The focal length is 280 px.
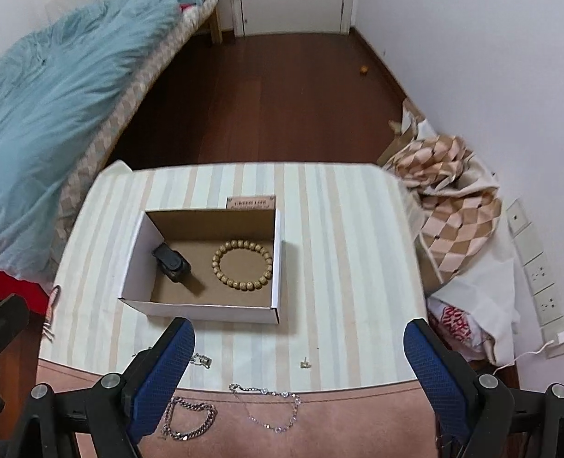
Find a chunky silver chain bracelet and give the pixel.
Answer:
(189, 422)

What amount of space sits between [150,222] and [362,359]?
1.046 feet

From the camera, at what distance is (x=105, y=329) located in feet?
1.061

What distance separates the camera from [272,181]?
1.462 feet

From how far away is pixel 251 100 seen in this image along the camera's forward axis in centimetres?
134.6

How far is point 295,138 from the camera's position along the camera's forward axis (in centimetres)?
117.2

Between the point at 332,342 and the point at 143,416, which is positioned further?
the point at 332,342

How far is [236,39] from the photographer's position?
1895mm

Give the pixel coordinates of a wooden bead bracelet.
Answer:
[242, 264]

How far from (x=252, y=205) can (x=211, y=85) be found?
1.365 metres

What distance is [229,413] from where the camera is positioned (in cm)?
27.0

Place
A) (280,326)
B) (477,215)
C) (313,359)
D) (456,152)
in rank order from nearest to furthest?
1. (313,359)
2. (280,326)
3. (477,215)
4. (456,152)

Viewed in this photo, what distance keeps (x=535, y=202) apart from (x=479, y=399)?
76.6cm

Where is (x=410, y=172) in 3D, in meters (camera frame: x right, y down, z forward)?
(0.354, -0.160, 0.723)

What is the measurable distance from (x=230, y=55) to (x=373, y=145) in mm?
1270

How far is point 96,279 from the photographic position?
0.364 metres

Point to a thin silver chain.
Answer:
[266,405]

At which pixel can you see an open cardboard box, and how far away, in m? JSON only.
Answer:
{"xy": [275, 252], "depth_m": 0.298}

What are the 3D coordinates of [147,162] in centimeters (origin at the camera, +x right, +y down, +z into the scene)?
(-59.6, -30.0, 113.8)

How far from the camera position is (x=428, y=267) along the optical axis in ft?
2.165

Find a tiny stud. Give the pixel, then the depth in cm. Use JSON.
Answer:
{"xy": [304, 364], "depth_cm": 29.9}

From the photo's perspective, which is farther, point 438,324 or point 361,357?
point 438,324
